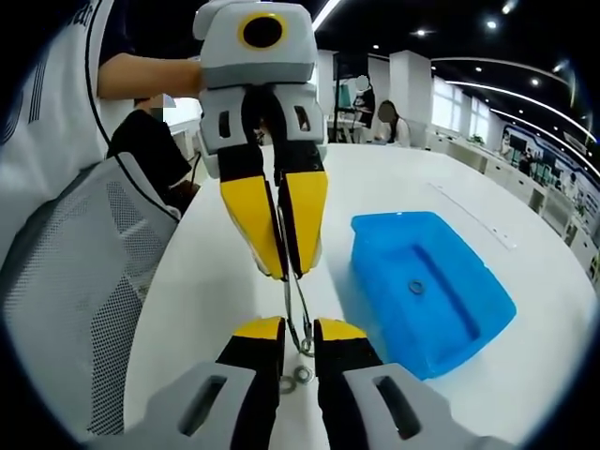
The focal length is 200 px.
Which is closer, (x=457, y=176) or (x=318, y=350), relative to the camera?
(x=318, y=350)

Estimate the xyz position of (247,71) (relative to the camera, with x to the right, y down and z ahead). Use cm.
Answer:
(-3.5, -10.2, 9.5)

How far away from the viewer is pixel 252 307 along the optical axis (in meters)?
0.173

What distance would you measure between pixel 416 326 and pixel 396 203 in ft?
0.824

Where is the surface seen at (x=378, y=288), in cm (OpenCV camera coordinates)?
(6.5, 5.0, 15.5)

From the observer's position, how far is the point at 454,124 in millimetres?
3636

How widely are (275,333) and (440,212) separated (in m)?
0.382

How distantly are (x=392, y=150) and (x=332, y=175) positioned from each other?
50.0 centimetres

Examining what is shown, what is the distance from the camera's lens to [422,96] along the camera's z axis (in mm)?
2877

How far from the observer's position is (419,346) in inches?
3.53

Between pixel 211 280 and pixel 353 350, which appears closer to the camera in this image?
pixel 353 350

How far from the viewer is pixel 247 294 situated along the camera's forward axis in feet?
0.605

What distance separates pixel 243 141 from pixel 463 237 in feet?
1.153

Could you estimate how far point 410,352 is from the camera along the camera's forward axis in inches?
3.92

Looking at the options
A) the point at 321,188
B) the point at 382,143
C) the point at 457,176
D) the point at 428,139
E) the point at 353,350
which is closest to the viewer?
the point at 353,350

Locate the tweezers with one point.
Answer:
[295, 300]

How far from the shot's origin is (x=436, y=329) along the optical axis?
0.138 m

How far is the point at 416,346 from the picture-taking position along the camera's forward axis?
9.2 cm
